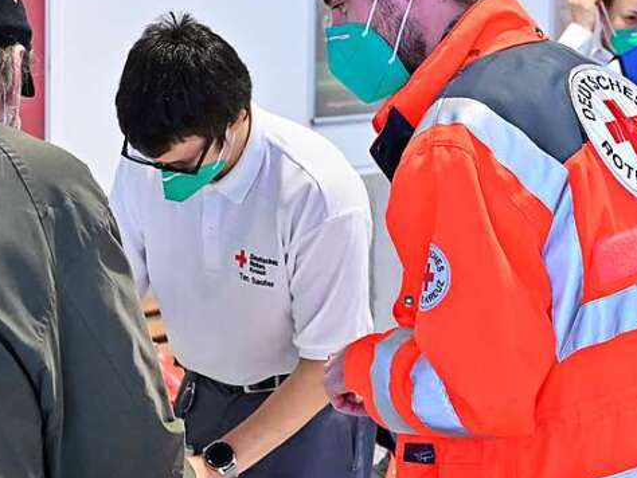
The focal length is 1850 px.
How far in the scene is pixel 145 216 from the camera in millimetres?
3450

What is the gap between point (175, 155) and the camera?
3.10 m

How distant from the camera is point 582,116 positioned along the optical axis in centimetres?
218

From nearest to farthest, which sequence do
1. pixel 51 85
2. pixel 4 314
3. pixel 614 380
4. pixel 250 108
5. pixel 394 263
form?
pixel 4 314 → pixel 614 380 → pixel 250 108 → pixel 51 85 → pixel 394 263

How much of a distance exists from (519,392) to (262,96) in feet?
16.6

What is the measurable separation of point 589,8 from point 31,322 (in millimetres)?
5859

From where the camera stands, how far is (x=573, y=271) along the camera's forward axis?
2.13 m

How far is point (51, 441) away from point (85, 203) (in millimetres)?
254

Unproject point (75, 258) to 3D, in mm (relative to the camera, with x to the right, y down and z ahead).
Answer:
(-254, 21, 1927)

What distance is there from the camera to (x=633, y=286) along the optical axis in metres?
2.19

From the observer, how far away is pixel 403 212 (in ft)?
7.11

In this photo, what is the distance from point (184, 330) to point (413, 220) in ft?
4.25

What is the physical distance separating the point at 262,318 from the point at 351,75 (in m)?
0.92

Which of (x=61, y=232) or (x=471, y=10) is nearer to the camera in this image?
(x=61, y=232)

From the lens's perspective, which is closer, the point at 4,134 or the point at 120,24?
the point at 4,134

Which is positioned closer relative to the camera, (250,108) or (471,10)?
(471,10)

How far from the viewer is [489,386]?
2.09m

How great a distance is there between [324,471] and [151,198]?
1.98ft

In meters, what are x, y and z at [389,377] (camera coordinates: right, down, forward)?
(0.08, 0.17, 2.21)

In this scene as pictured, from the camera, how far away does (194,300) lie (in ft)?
11.0

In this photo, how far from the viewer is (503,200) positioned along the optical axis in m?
2.10

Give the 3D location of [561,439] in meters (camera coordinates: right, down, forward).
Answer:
(0.28, 0.23, 2.17)

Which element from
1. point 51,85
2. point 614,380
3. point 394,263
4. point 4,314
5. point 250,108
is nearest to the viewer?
point 4,314
